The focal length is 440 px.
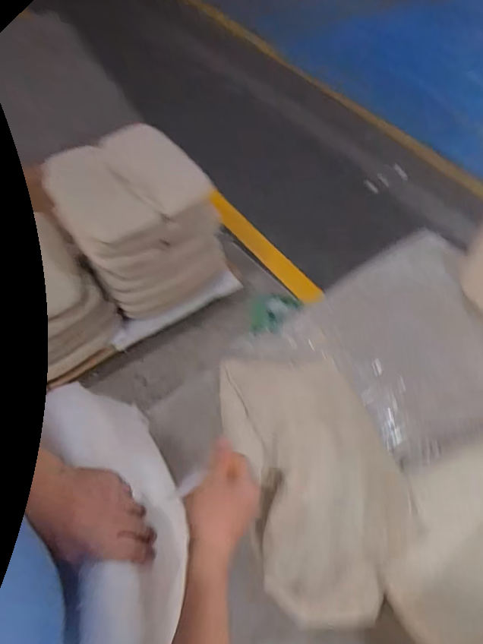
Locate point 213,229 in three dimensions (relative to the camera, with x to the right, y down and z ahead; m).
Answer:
(-0.101, -0.336, 1.616)

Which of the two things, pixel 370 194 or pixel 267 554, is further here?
pixel 370 194

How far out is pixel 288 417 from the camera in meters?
0.712

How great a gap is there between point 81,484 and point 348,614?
0.394 metres

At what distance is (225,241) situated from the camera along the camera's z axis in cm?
209.1

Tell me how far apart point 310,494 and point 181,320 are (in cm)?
116.9

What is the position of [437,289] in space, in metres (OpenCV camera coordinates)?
(0.408, -0.067, 0.926)

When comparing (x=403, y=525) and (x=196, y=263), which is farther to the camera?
(x=196, y=263)

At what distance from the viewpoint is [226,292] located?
1775 mm

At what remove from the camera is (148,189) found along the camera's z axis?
4.654 ft

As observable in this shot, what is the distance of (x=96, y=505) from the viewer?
46.8cm

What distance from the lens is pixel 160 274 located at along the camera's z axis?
1.564 meters

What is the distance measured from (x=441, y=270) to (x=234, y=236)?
127.4cm

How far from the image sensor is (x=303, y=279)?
201.0 cm

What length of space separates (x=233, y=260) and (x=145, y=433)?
4.796ft

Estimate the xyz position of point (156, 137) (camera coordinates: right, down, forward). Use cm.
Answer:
(-29.4, -63.6, 152.5)

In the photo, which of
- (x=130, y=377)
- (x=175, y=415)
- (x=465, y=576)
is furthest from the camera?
(x=130, y=377)

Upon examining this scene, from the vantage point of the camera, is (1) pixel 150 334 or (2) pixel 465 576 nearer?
(2) pixel 465 576

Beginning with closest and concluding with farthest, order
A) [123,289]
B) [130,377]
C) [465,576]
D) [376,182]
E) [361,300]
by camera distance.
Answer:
[465,576] → [361,300] → [123,289] → [130,377] → [376,182]

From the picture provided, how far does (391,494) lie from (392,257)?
0.537 meters

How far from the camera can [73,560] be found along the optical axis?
0.452 metres

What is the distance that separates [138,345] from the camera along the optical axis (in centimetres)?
165.4

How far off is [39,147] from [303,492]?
55.96 inches
